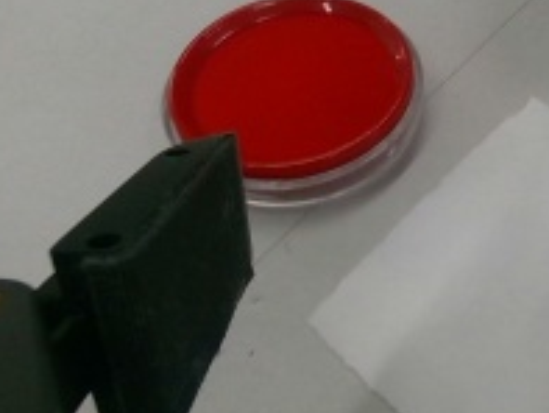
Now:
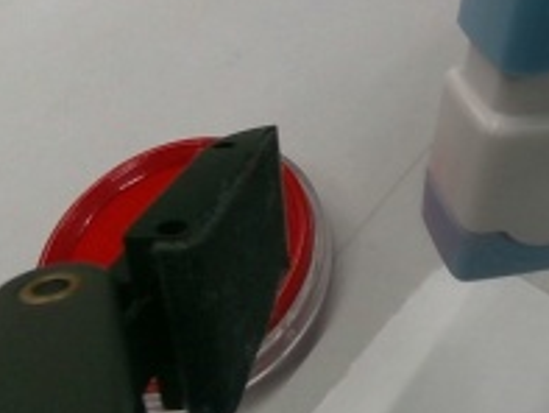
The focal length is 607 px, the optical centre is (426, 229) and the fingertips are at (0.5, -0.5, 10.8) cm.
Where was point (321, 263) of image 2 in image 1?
[415, 104]
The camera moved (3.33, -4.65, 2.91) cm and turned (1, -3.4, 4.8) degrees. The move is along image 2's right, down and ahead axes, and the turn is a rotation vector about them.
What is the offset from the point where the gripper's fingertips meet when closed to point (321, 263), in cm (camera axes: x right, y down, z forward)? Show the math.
Same point in image 1: (415, 104)
Lens distortion: small
Corrected for the turn = (415, 104) rotated by (-1, 3.4, -4.8) degrees = (441, 115)
Shift in y = 115 - 263 = -148 px
Pixels from centre = 115 - 229 = -114 px
Depth = (focal length * move down - pixels from centre * move ahead) / shift = (607 * (-4.65) - (-114) * 2.91) / (-148) = (-2822.55 - (-331.74)) / (-148) = -2490.81 / (-148) = 16.8 cm
Right of the camera = (x - centre x) * depth / focal length = (321 - 426) * 16.8 / 607 = -2.9 cm
Down from the camera = (y - centre y) * depth / focal length = (263 - 229) * 16.8 / 607 = 0.9 cm
Offset = (right, down, depth) - fingertips = (-2.9, 0.9, 16.8) - (0.5, -0.5, 10.8) = (-3.4, 1.4, 6.0) cm
Would closing now pinch that exact spot? no
